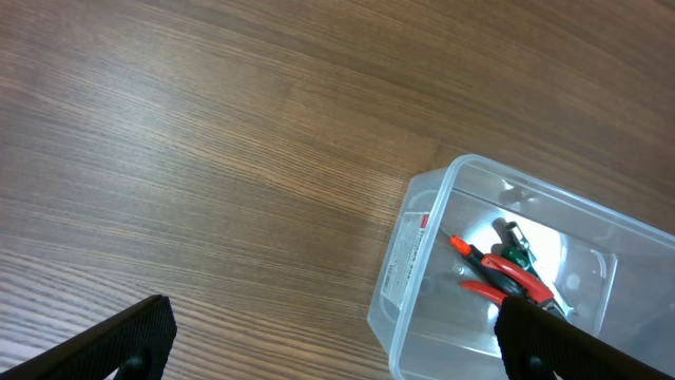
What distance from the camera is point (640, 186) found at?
0.427 metres

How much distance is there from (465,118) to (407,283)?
0.686 feet

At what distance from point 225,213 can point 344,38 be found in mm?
211

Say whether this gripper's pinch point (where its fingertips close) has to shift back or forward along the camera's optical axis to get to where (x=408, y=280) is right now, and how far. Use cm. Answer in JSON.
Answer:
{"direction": "forward", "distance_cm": 16.4}

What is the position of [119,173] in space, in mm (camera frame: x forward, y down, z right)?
(303, -16, -195)

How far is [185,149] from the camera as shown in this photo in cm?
31.5

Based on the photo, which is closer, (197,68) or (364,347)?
(197,68)

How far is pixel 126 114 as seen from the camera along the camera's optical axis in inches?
11.99

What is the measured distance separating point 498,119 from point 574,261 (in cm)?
19.3

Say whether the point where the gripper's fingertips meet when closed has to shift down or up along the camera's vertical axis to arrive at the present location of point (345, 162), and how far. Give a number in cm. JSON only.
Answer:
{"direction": "up", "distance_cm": 6.3}

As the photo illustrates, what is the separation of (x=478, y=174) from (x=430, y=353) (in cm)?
19.8

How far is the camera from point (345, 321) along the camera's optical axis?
344 mm

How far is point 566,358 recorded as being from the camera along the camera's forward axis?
68 millimetres

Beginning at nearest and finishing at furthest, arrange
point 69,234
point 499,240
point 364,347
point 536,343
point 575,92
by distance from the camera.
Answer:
point 536,343, point 69,234, point 364,347, point 499,240, point 575,92

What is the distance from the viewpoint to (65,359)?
6.0cm

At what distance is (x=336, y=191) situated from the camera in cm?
34.4

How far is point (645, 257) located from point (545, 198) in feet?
0.644

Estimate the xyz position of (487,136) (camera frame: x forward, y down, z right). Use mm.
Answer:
(381, -61, 167)

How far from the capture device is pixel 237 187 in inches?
12.75

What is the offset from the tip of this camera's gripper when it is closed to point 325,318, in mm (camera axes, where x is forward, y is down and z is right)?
(245, 92, -12)

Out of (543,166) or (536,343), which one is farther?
(543,166)

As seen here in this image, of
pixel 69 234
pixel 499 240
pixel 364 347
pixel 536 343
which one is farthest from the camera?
pixel 499 240

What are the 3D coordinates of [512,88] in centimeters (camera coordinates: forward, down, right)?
(38.9, -11.8, 19.8)

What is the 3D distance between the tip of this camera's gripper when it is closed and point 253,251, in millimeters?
246

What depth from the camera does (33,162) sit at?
0.289 m

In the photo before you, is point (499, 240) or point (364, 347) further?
point (499, 240)

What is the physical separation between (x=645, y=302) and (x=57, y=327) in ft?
2.108
